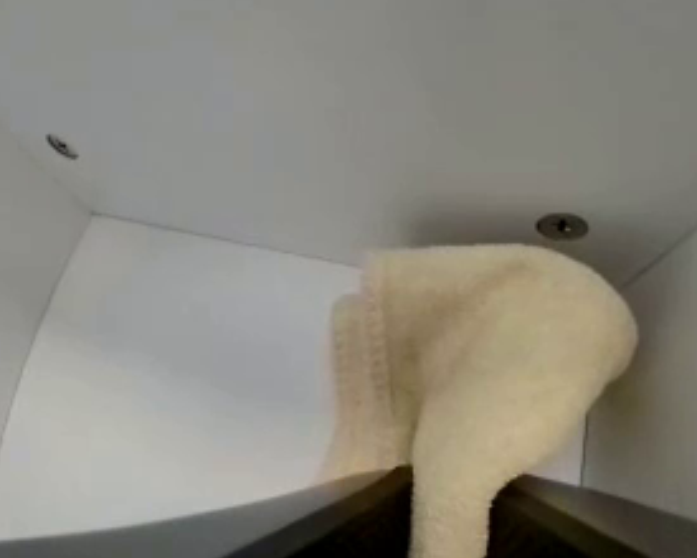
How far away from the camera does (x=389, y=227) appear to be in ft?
0.395

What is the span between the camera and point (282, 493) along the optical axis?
0.137 metres

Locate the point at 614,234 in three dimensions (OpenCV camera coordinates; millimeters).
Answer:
(69, -12, 84)

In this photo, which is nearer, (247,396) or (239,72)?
(239,72)

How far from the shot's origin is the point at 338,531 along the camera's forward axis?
6.8 cm

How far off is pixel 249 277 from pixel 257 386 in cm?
4.7

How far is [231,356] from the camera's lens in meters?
0.160

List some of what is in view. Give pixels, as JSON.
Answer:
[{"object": "pale yellow cloth", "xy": [470, 384]}]

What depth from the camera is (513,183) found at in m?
0.083

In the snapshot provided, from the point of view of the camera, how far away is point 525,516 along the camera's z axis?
0.218 ft

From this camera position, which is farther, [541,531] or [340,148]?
[340,148]

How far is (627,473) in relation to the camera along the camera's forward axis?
3.64 inches

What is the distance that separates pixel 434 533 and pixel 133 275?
6.71 inches

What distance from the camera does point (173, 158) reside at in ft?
0.407

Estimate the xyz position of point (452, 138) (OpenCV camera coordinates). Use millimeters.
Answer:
(21, -31, 77)

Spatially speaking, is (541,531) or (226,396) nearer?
(541,531)

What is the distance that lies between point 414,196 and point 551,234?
0.040 m

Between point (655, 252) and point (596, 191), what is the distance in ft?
0.106
